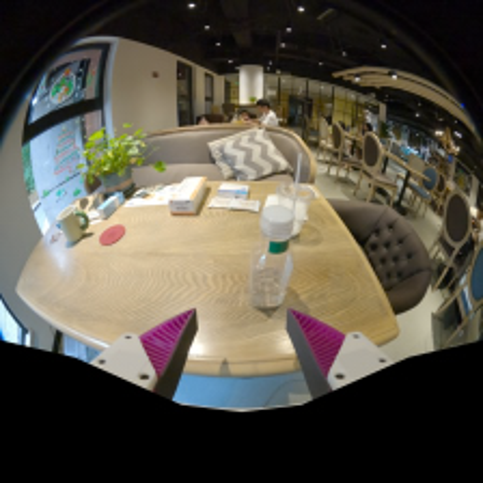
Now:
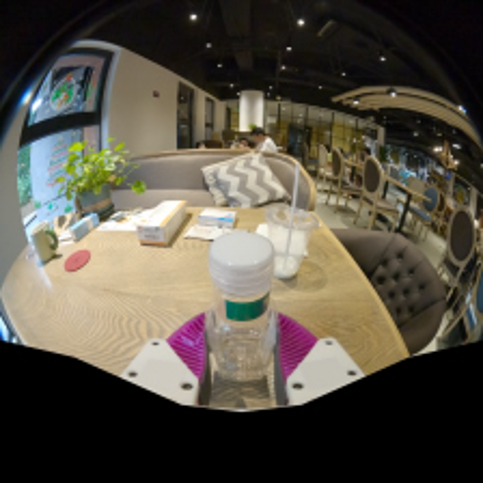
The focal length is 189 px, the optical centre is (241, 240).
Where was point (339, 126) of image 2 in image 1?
[340, 100]
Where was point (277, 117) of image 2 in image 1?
[277, 89]
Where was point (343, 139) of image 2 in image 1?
[344, 112]
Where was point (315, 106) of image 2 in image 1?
[316, 80]
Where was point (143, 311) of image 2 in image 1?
[187, 265]
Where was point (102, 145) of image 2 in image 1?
[106, 128]
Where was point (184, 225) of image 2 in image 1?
[206, 197]
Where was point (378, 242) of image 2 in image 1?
[371, 213]
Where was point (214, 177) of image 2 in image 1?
[220, 152]
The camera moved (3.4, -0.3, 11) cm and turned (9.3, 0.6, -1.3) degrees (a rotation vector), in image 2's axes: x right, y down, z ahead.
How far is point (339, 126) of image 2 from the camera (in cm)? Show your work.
Same point in image 1: (340, 100)
Lens distortion: too large to triangulate
Estimated depth ≈ 477.2 cm
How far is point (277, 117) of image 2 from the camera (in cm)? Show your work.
Same point in image 1: (277, 89)
Lens distortion: too large to triangulate
Estimated depth ≈ 504.3 cm
